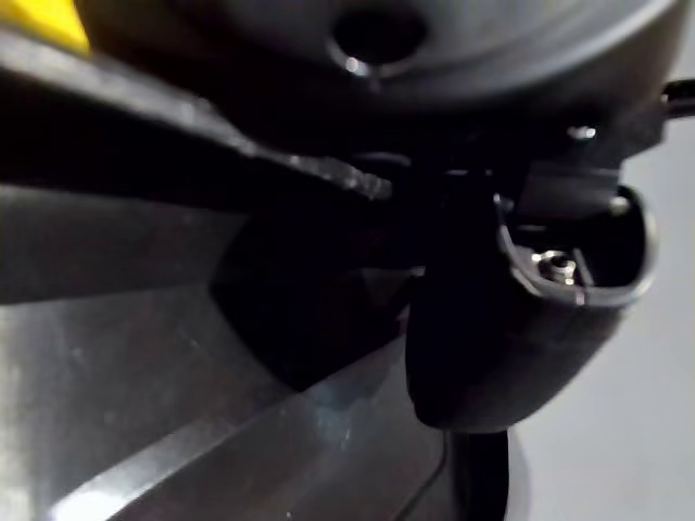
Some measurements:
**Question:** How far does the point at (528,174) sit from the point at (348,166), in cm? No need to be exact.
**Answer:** roughly 4 centimeters

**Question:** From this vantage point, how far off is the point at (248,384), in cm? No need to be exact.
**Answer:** roughly 10 centimeters

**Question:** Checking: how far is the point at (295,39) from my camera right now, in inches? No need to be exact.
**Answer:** roughly 2 inches

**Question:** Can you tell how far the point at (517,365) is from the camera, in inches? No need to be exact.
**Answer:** roughly 3 inches

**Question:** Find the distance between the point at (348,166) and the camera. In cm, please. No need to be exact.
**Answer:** roughly 8 centimeters

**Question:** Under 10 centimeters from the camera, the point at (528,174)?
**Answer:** yep

